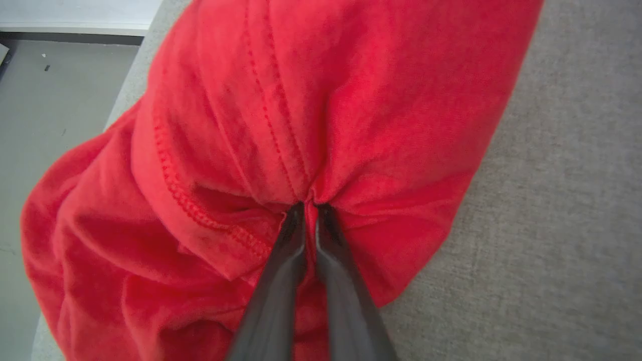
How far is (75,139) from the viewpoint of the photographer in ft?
2.431

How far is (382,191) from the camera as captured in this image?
93mm

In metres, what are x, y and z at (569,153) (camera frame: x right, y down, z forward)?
(0.109, -0.009, 0.104)

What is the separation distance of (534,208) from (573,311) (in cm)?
4.0

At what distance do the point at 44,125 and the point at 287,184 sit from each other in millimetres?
1166

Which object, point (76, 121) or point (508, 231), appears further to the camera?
point (76, 121)

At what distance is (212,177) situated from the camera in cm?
9.2

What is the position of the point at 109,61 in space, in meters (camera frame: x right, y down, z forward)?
(-0.709, -0.383, 0.813)

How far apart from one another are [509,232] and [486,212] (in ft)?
0.037

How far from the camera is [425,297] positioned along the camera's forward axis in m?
0.101

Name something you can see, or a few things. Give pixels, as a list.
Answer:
- garment [326,100]

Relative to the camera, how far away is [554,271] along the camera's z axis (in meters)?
0.092

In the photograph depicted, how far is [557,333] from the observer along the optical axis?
86mm

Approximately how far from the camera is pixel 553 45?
0.402 feet

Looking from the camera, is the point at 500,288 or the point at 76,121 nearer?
the point at 500,288

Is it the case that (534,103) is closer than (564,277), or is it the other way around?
(564,277)

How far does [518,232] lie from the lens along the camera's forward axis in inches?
3.90

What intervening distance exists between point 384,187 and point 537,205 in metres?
0.067
